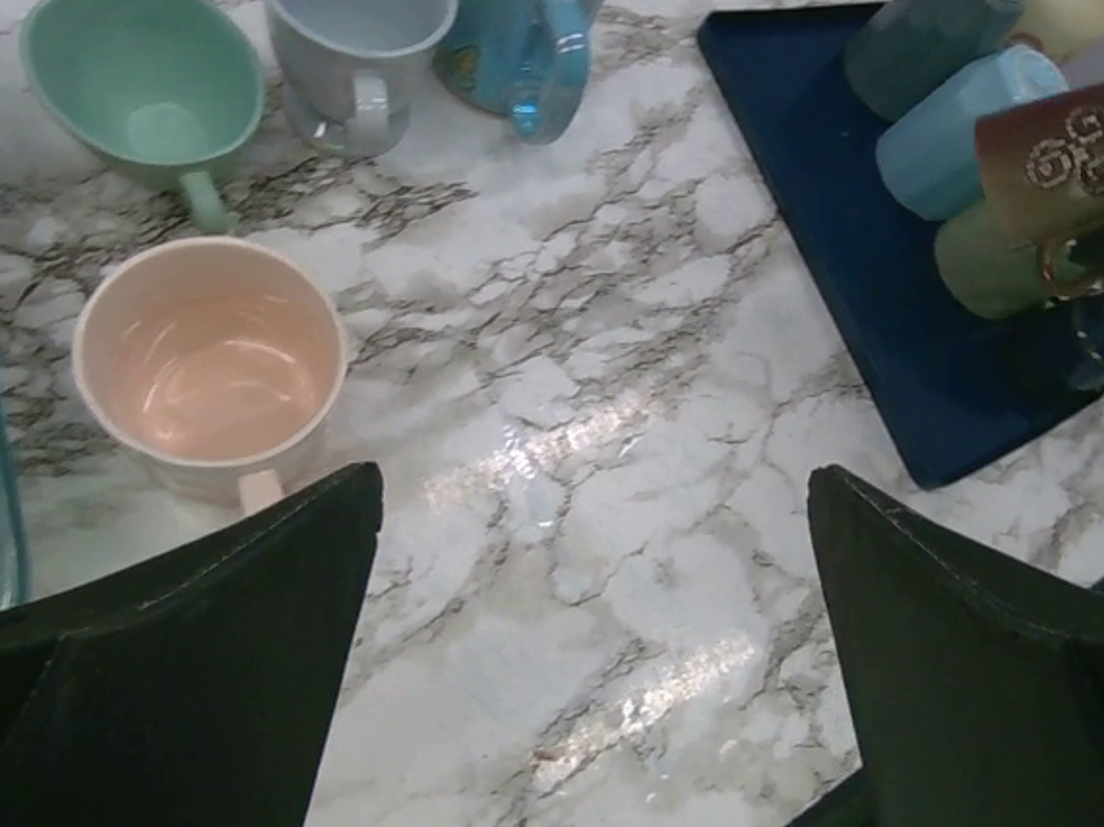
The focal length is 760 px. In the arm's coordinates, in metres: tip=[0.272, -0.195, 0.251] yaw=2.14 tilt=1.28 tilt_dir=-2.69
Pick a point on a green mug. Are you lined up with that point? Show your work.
Green mug: at (144, 68)
Going straight down, the gripper lands at: (420, 601)
Offset right in the picture ~ -0.157 m
Offset up in the picture ~ 0.233 m
Picture right, in the arm's axes = (cos(yaw), sin(yaw)) = (cos(2.14), sin(2.14)) = (-0.539, 0.842)
Picture up, in the arm's axes = (-sin(yaw), cos(yaw)) = (-0.842, -0.539)
Move = offset right * picture right + offset up * picture up = -0.157 * (-0.539, 0.842) + 0.233 * (-0.842, -0.539) = (-0.112, -0.258) m
Goal = tip + move = (0.272, -0.195) + (-0.112, -0.258) = (0.160, -0.453) m
Length of the move = sqrt((-0.112)**2 + (-0.258)**2) = 0.281 m
Lined up (within 0.02 m)? 0.281 >= 0.02, so no
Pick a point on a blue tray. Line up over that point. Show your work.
Blue tray: at (950, 401)
Going straight down, the gripper lands at: (420, 601)
Offset right in the picture ~ 0.340 m
Offset up in the picture ~ 0.145 m
Picture right, in the arm's axes = (cos(yaw), sin(yaw)) = (cos(2.14), sin(2.14)) = (-0.539, 0.842)
Picture up, in the arm's axes = (-sin(yaw), cos(yaw)) = (-0.842, -0.539)
Move = offset right * picture right + offset up * picture up = 0.340 * (-0.539, 0.842) + 0.145 * (-0.842, -0.539) = (-0.305, 0.208) m
Goal = tip + move = (0.272, -0.195) + (-0.305, 0.208) = (-0.033, 0.013) m
Length of the move = sqrt((-0.305)**2 + 0.208**2) = 0.369 m
Lined up to begin with (within 0.02 m)? 0.369 >= 0.02, so no
